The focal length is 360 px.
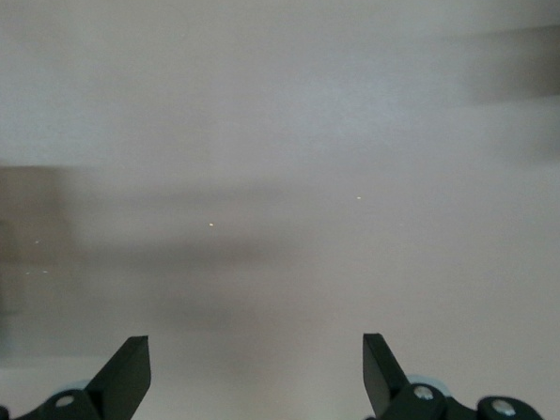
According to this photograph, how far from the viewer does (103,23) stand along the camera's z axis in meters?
0.556

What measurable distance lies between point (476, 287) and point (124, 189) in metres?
0.609

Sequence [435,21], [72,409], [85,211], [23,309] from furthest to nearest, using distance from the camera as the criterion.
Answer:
[23,309] → [85,211] → [435,21] → [72,409]

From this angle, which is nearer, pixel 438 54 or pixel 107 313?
pixel 438 54

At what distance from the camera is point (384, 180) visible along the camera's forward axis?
57.8cm

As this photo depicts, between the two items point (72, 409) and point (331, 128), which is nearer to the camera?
point (72, 409)

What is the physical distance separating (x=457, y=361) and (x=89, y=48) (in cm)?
79.9

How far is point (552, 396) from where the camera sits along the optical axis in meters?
0.630

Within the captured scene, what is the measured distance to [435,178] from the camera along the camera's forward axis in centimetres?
57.2

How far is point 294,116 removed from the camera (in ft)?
1.862

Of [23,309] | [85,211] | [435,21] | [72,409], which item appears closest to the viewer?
[72,409]

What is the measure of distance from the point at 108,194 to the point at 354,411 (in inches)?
22.85

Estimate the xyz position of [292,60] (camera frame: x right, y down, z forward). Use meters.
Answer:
(0.019, -0.228, 0.552)

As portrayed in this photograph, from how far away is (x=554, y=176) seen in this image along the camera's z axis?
1.838ft

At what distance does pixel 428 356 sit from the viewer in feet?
2.065

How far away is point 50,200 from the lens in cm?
61.5

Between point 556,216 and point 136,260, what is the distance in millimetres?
694

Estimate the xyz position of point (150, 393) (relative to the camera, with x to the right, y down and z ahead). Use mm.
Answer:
(-241, 342, 674)

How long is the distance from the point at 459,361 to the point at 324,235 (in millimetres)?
328

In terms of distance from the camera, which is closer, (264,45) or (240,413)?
(264,45)

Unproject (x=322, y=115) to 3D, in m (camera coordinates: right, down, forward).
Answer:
(0.066, -0.147, 0.564)

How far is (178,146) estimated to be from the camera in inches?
23.09

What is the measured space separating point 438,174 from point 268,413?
0.521 meters
